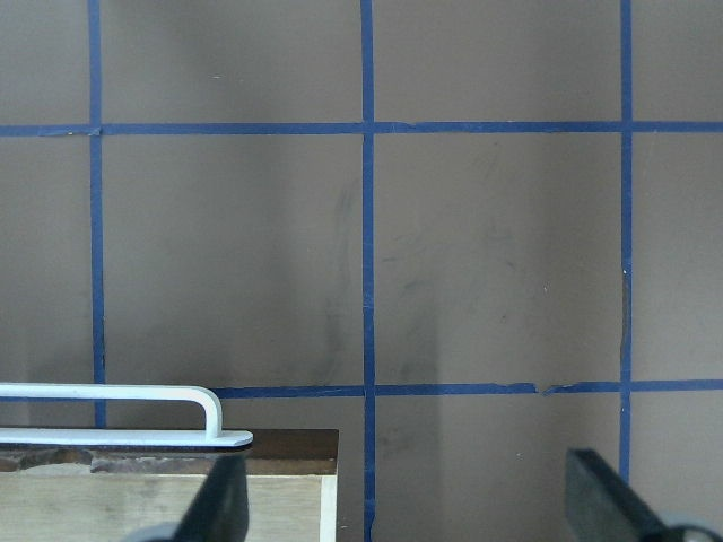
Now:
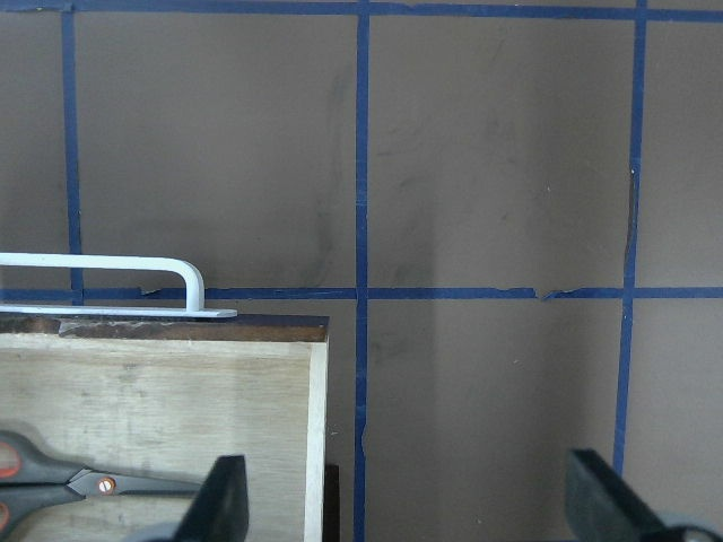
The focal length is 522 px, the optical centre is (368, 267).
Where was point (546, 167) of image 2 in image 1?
[542, 269]
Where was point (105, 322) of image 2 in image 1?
[132, 457]
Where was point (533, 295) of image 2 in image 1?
[533, 390]
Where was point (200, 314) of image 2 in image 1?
[219, 442]
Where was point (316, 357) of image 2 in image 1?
[327, 485]
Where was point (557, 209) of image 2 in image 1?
[554, 308]
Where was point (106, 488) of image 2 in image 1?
out of view
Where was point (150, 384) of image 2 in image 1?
[170, 499]
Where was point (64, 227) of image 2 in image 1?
[89, 332]
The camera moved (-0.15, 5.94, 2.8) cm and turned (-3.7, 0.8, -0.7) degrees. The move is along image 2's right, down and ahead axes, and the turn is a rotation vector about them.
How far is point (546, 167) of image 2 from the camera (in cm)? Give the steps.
In image 1: (542, 269)
Lens distortion: small
Without the rotation = (542, 269) rotated by (3.7, -0.8, 0.7) degrees = (534, 237)
Shift in y = 237 − 167 = 70 px
Pixels from centre = 237 − 267 = -30 px
Depth = (focal length × move down − pixels from centre × move ahead) ÷ shift = (522 × 5.94 − (-30) × 2.8) ÷ 70 = (3100.68 − (-84)) ÷ 70 = 3184.68 ÷ 70 = 45.5 cm
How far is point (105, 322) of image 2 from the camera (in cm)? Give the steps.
In image 1: (132, 457)
Lens distortion: small
Without the rotation = (132, 457) rotated by (3.7, -0.8, 0.7) degrees = (126, 418)
Shift in y = 418 − 322 = 96 px
Pixels from centre = 418 − 267 = 151 px
Depth = (focal length × move down − pixels from centre × move ahead) ÷ shift = (522 × 5.94 − 151 × 2.8) ÷ 96 = (3100.68 − 422.8) ÷ 96 = 2677.88 ÷ 96 = 27.9 cm
